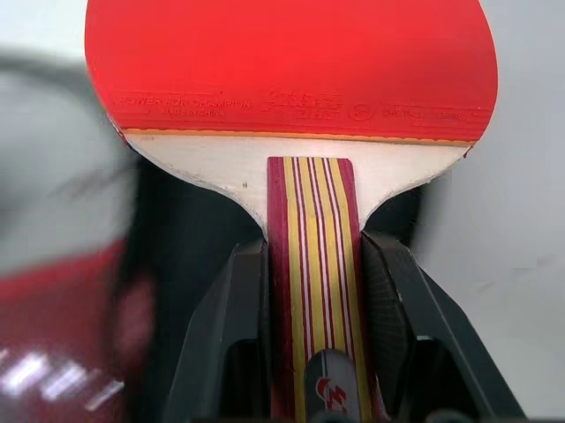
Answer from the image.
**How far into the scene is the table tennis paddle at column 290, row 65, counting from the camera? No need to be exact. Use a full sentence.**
The z-distance from the camera to the table tennis paddle at column 290, row 65 is 11cm.

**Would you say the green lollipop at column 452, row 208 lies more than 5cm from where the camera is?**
I can't see the green lollipop here.

